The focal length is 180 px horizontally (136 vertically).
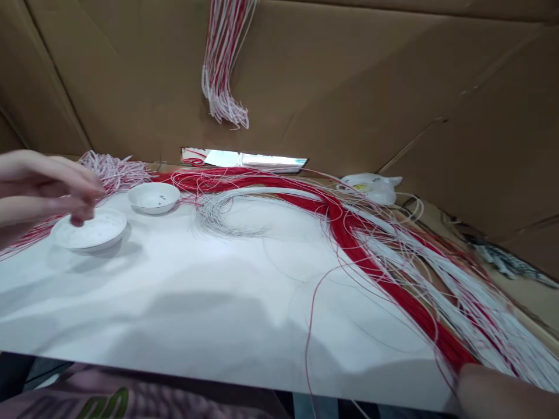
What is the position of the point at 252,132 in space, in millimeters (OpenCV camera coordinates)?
(-74, -290, 530)

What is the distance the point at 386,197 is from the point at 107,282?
0.706 metres

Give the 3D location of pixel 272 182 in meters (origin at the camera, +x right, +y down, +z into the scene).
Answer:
(-0.023, -0.111, 0.602)

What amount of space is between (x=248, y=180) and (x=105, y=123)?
0.465 metres

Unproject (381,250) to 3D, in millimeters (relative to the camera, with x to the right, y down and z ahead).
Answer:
(191, 111, 485)

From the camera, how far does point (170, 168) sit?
51.4 centimetres

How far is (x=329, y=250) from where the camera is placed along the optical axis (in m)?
0.446

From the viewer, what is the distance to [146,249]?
0.921 feet

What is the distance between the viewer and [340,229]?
50.0 centimetres

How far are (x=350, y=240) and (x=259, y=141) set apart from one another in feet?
1.339

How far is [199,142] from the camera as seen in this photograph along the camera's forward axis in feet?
1.636

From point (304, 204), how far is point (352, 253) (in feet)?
0.593

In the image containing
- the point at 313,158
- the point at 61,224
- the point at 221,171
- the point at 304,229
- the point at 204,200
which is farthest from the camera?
the point at 313,158

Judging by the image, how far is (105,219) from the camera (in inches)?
10.31

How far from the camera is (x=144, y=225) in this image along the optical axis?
0.320 m

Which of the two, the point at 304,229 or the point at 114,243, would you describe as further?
the point at 304,229

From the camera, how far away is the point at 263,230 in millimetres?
423

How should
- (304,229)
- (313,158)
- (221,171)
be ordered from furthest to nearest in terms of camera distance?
(313,158) → (221,171) → (304,229)

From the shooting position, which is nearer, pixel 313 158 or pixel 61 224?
pixel 61 224

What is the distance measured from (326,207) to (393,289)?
0.802 feet

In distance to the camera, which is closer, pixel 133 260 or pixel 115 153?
pixel 133 260

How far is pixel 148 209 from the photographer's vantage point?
1.141 ft

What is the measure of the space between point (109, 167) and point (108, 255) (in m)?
0.288
